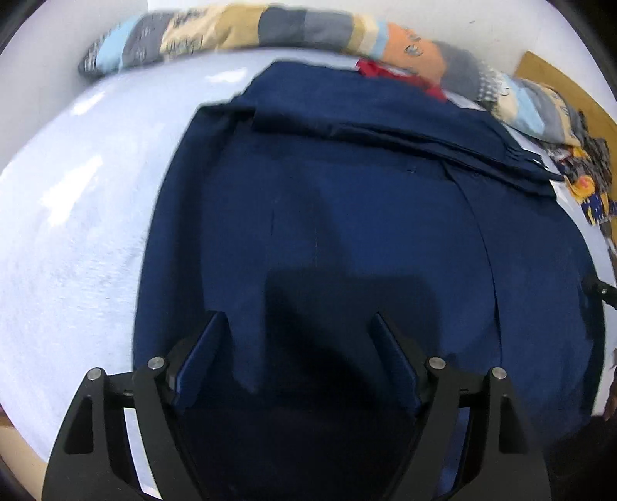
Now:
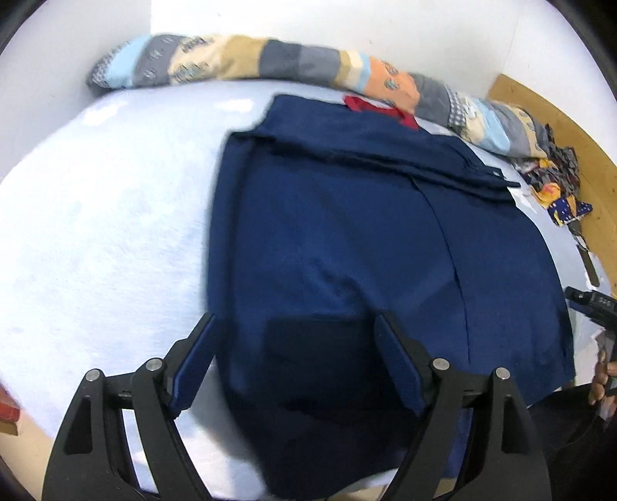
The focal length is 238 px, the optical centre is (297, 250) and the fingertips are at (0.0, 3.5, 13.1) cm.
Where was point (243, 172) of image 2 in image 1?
[210, 155]
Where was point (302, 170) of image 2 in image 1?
[294, 150]
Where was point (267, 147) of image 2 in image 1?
[249, 123]
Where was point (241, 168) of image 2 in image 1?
[209, 149]
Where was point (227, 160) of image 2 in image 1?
[188, 141]
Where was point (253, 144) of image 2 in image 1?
[231, 120]
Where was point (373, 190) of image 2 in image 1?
[393, 176]
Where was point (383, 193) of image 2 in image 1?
[406, 181]
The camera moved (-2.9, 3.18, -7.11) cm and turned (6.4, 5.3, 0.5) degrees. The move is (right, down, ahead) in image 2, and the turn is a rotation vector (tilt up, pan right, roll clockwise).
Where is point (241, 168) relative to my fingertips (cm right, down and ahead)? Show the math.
Same point in image 1: (209, 149)
Lens distortion: too large to triangulate
Depth by eye ≈ 23.4 cm
Right of the camera ≈ -5.8 cm
Down from the camera ≈ -8.7 cm
From the fingertips = (right, down, depth) − fingertips = (-5.8, -8.7, 23.4) − (0.0, 3.5, 13.1) = (-5.8, -12.2, 10.3) cm
Would closing now pinch that exact spot? no
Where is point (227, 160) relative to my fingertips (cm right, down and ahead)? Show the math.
Same point in image 1: (188, 141)
Lens distortion: too large to triangulate
Depth by eye ≈ 23.7 cm
Right of the camera ≈ -7.6 cm
Down from the camera ≈ -9.8 cm
From the fingertips = (right, down, depth) − fingertips = (-7.6, -9.8, 23.7) − (0.0, 3.5, 13.1) = (-7.6, -13.3, 10.6) cm
Would closing now pinch that exact spot? no
